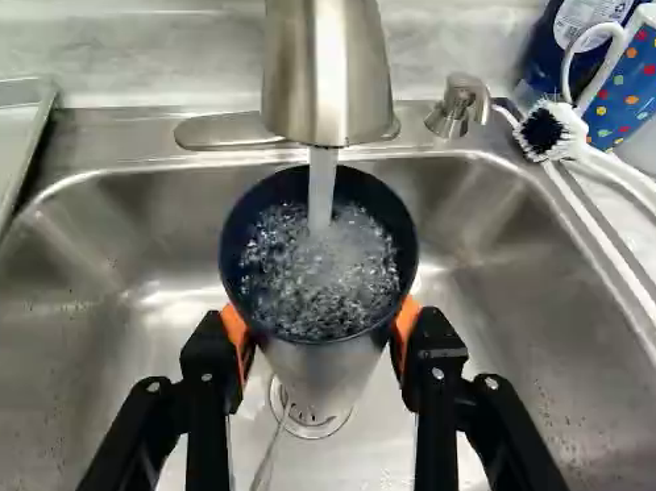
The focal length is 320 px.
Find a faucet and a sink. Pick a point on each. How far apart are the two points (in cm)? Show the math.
Faucet: pixel (326, 42), depth ≈ 10.8 cm
Sink: pixel (83, 346), depth ≈ 35.0 cm
Offset across the image ≈ 32.6 cm
Depth offset = 35.0 − 10.8 = 24.2 cm
Distance = √(offset across the image² + depth offset²) = √(32.6² + 24.2²) = 40.6 cm
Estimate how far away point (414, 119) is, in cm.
40.1
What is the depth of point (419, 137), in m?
0.38
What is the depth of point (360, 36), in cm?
10.9
